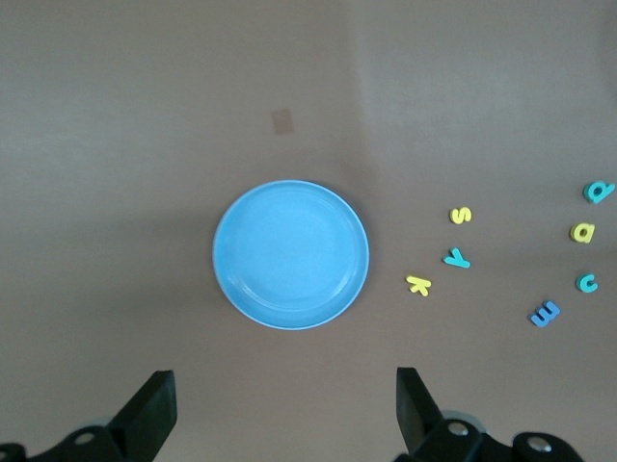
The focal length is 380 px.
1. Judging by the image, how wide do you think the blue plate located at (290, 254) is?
I'd say 19.7cm.
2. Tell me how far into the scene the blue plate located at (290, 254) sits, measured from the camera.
The blue plate located at (290, 254) sits about 49.2cm away.
